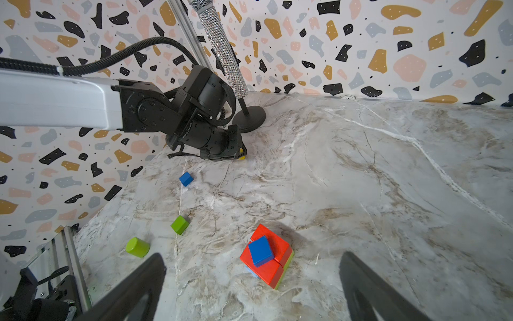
Question: Would an arrow drawn from the gripper pointing away from the blue cube near x=186, y=178 aim to the right or left?
Answer: right

Question: Assuming they are the same real size, which would fill less of this camera's frame, the blue cube near x=186, y=178 or the blue block near x=262, y=255?
Answer: the blue cube

Question: Starting a slow upward pan at the bottom of the picture, which would a viewer see before the other: the blue cube near x=186, y=178 or the blue block near x=262, y=255?
Answer: the blue block

Question: If the blue cube near x=186, y=178 and the blue block near x=262, y=255 were lined up directly in front of the lens without changing how far each is from it, which would stay fully visible, the blue cube near x=186, y=178 or the blue block near x=262, y=255?
Answer: the blue block

